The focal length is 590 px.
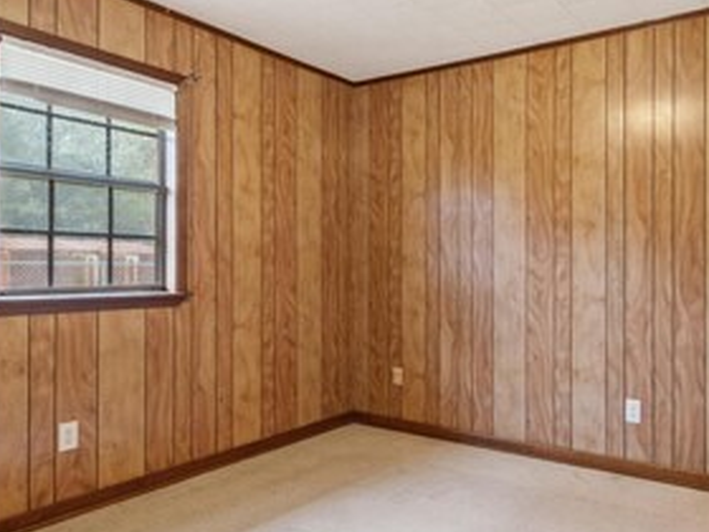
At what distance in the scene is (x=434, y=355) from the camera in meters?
3.91

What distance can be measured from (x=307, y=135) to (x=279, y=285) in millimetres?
1033

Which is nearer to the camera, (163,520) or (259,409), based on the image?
(163,520)

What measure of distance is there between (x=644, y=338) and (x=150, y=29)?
3.06m

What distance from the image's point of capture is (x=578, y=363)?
3221 millimetres

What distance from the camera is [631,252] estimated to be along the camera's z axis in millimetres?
3011

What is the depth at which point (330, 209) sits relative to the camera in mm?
4264

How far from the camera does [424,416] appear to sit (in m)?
3.95

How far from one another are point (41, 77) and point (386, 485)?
2.53 metres

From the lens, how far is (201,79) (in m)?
3.47

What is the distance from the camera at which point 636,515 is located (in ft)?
8.19

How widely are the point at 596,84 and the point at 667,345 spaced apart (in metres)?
1.52

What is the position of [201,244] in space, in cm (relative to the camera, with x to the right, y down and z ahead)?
(-80, -11, 347)

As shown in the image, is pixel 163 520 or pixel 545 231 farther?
pixel 545 231

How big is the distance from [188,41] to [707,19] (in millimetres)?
2753

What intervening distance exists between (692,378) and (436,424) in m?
1.69

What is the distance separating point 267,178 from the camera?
12.6 feet

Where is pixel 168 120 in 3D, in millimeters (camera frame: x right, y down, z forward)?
(-929, -765, 3345)

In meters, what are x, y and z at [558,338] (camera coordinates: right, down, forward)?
(1.24, 0.43, 3.32)

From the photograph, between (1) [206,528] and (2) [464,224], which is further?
(2) [464,224]

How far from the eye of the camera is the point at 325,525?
2.63 m
